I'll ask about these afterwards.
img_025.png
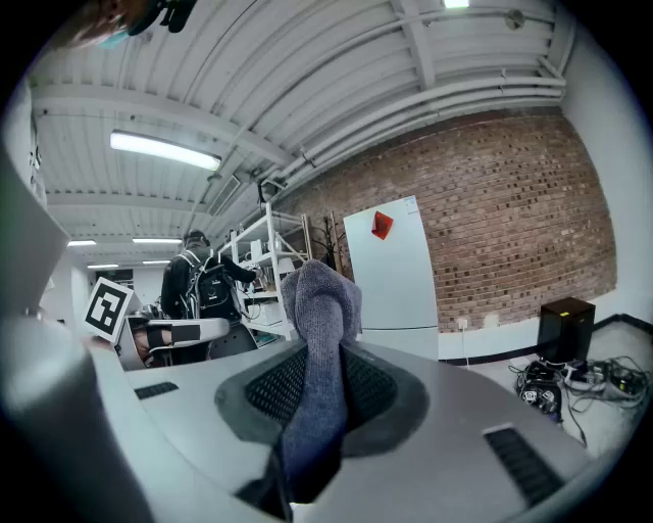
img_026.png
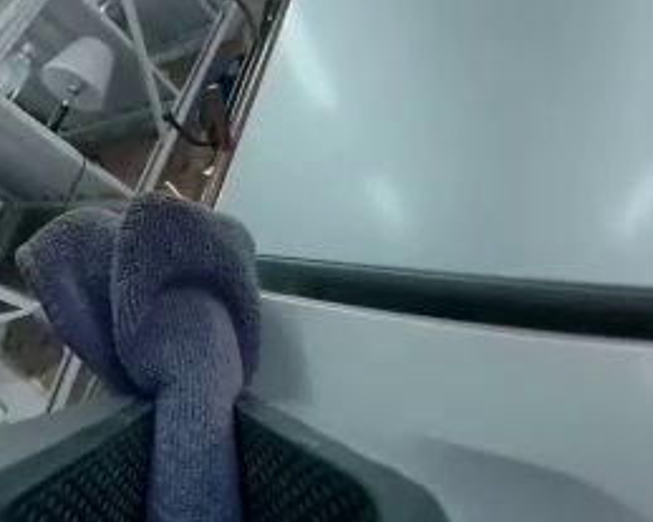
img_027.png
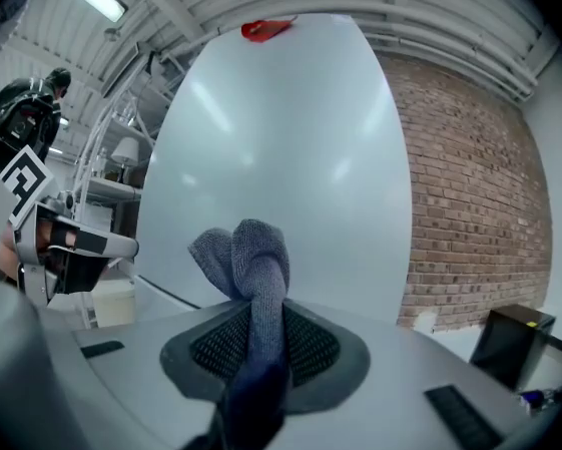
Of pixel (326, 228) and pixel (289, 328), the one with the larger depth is pixel (326, 228).
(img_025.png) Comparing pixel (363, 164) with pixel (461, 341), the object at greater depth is pixel (363, 164).
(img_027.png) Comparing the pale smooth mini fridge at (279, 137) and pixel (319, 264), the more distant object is the pale smooth mini fridge at (279, 137).
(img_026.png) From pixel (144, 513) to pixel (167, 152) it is 4 feet.
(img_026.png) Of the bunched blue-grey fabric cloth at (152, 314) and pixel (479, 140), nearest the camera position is the bunched blue-grey fabric cloth at (152, 314).
